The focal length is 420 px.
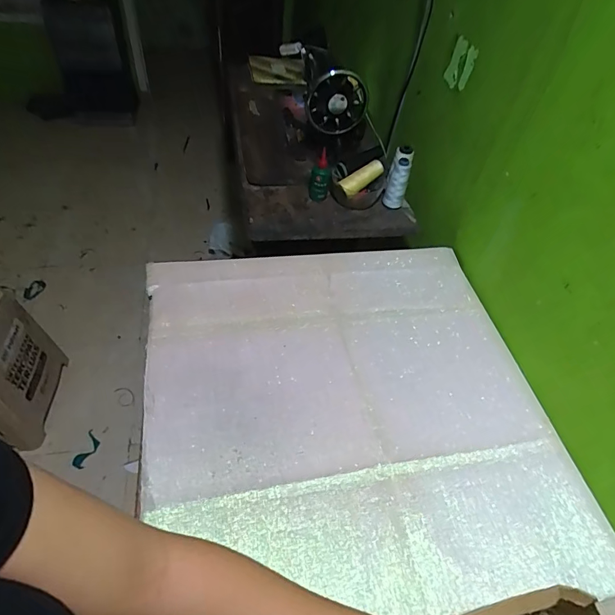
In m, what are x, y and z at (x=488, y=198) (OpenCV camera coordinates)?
(0.346, -0.209, 0.802)

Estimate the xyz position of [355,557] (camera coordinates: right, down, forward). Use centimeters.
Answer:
(5.8, 30.1, 50.6)

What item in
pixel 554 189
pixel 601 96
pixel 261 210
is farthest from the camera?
pixel 261 210

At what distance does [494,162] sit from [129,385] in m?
1.295

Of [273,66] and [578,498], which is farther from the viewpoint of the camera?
[273,66]

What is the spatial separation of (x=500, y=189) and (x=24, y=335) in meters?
1.322

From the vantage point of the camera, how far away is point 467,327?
0.760 m

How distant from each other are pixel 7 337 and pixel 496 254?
1260 mm

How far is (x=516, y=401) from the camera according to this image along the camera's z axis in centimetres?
67.9

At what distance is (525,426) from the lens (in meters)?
0.648

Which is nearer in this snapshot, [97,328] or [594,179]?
[594,179]

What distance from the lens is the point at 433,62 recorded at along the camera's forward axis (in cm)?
99.4

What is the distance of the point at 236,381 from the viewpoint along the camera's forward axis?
0.654 meters

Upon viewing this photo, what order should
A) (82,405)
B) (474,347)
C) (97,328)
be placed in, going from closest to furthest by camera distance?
(474,347) → (82,405) → (97,328)

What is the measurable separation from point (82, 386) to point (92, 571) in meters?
1.372

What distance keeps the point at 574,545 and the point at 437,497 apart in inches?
7.00

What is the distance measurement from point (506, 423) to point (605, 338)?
0.187 metres

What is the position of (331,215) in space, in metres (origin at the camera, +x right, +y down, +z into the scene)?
(0.056, -0.212, 0.969)

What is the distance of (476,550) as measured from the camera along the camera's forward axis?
0.528 m

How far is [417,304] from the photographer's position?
791 mm

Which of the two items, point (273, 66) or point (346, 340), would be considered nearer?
point (346, 340)

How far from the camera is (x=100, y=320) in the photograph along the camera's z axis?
65.74 inches

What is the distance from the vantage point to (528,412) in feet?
2.186
